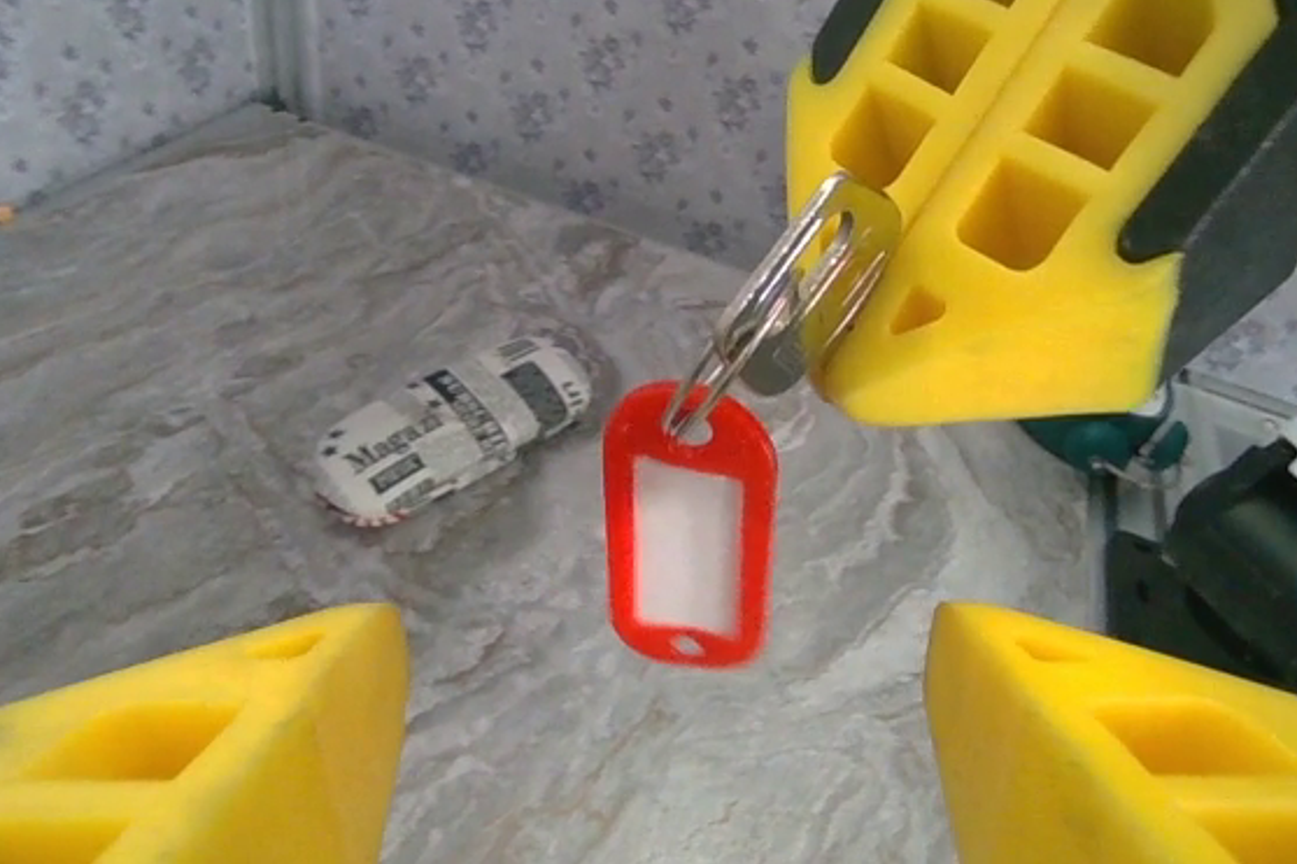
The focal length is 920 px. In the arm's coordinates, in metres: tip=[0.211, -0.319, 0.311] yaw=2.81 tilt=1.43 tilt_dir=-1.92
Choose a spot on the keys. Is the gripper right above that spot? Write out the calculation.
Keys: at (690, 522)
Going straight down, the gripper lands: below the image
Error right in the image ≈ 0.003 m
Error up in the image ≈ 0.019 m
Image right, in the arm's axes = (cos(yaw), sin(yaw)) = (cos(2.81), sin(2.81)) = (-0.946, 0.326)
Image up, in the arm's axes = (-sin(yaw), cos(yaw)) = (-0.326, -0.946)
Move = error right × image right + error up × image up = 0.003 × (-0.946, 0.326) + 0.019 × (-0.326, -0.946) = (-0.009, -0.017) m
New position = tip + move = (0.211, -0.319) + (-0.009, -0.017) = (0.202, -0.336) m
Length of the move = √((-0.009)² + (-0.017)²) = 0.019 m
Lined up (within 0.02 m)? 0.019 < 0.02, so yes
